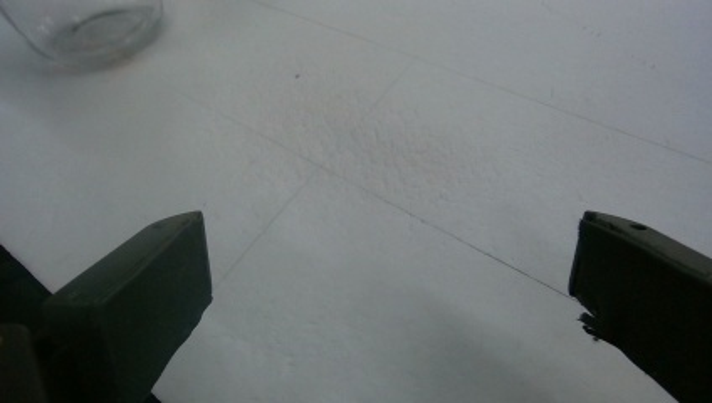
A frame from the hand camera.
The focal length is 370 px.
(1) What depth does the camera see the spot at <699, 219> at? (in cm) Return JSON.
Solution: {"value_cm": 15.4}
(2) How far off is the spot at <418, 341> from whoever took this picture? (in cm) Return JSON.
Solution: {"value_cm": 13.4}
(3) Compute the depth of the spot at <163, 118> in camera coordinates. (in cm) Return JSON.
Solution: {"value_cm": 20.0}
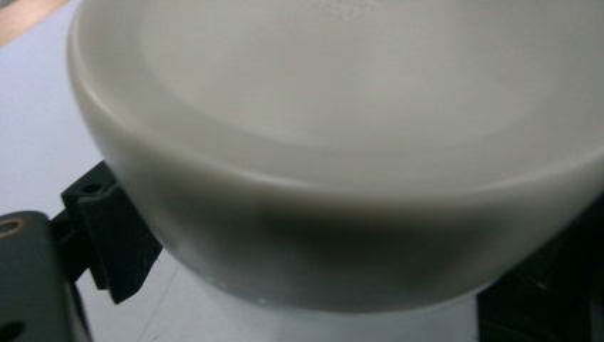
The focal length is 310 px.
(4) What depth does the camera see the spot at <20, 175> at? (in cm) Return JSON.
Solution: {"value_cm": 25.1}
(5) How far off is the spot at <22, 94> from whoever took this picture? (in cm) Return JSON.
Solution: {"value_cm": 30.7}
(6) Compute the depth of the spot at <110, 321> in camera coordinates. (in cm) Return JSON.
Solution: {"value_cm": 19.2}
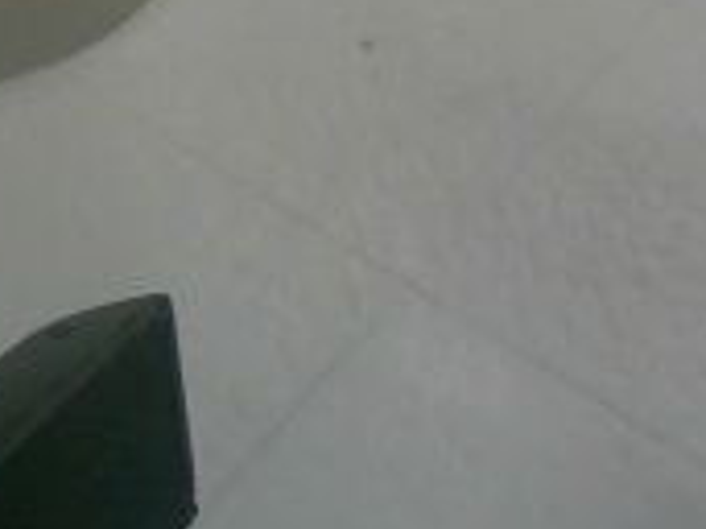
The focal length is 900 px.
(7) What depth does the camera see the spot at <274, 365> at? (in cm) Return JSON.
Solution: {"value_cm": 17.2}
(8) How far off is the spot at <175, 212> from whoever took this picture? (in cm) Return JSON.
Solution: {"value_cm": 19.8}
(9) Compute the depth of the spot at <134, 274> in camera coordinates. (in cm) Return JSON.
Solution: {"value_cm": 19.2}
